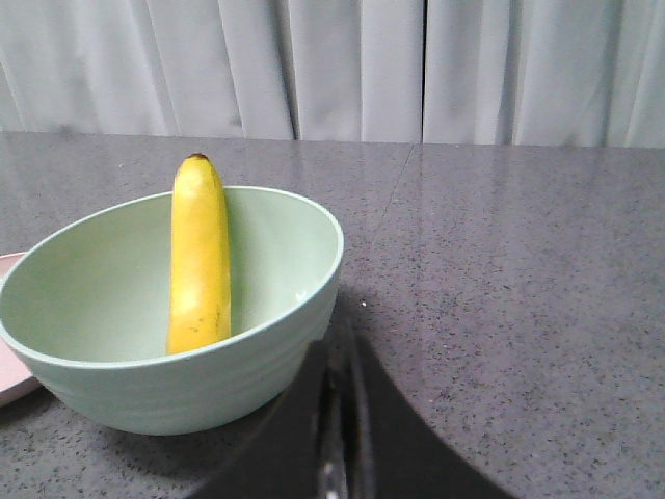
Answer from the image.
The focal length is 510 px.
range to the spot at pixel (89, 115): 885 mm
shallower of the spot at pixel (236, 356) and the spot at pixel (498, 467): the spot at pixel (236, 356)
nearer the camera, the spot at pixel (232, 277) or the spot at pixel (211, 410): the spot at pixel (211, 410)
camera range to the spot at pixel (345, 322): 377 mm
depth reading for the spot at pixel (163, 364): 223 mm
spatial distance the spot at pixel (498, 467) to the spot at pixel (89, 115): 856 mm
